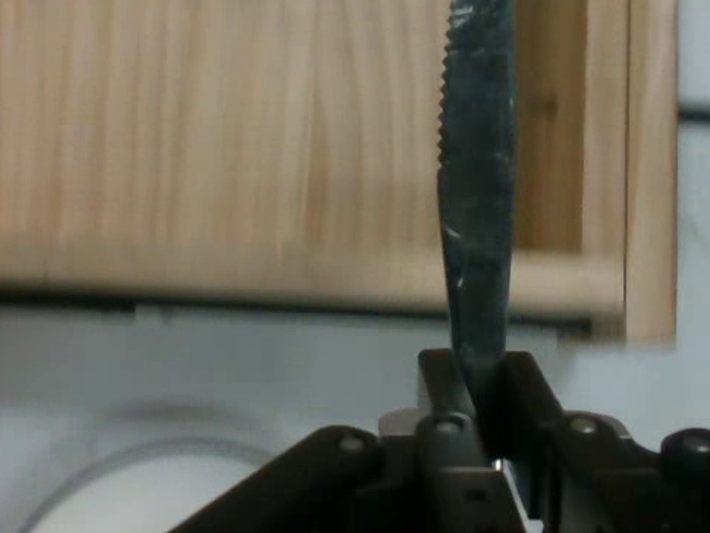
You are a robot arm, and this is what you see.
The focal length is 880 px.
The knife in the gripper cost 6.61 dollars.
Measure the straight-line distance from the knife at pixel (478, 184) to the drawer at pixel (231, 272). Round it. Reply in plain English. As the crow flies, the knife at pixel (478, 184) to the drawer at pixel (231, 272) is 18 centimeters.
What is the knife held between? The black gripper fingers
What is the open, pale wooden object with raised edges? It looks like a wooden drawer.
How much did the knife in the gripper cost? 6.61 dollars
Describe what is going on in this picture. A black robotic gripper is holding a serrated knife upright in the view, over an open wooden drawer. The surface below is pale, and part of a round white object shows at the bottom left. The image is somewhat blurry.
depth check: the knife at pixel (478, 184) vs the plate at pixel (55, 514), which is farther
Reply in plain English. In this photo, of the knife at pixel (478, 184) and the plate at pixel (55, 514), the more distant one is the plate.
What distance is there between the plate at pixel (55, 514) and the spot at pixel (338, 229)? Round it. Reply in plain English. From the plate at pixel (55, 514) to the spot at pixel (338, 229) it is 17 centimeters.
